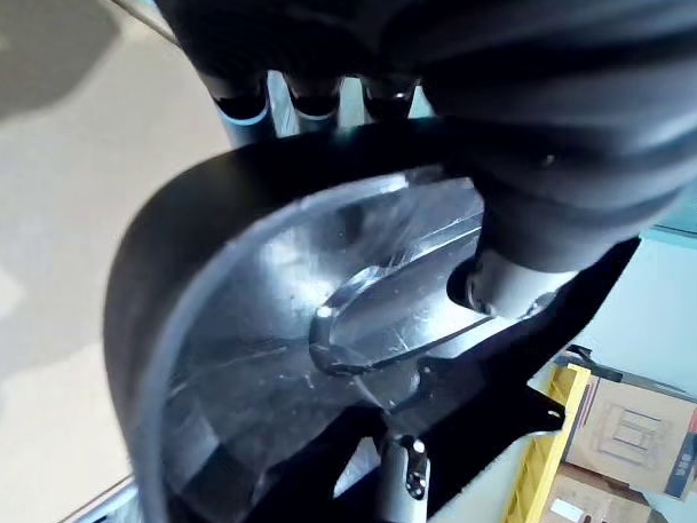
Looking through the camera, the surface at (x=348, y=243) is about 153 mm away.
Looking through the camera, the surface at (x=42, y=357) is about 241 mm away.
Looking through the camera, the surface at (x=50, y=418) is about 256 mm away.
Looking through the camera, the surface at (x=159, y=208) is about 87 mm away.
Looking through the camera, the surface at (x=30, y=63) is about 213 mm away.
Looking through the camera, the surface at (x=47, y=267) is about 230 mm away.
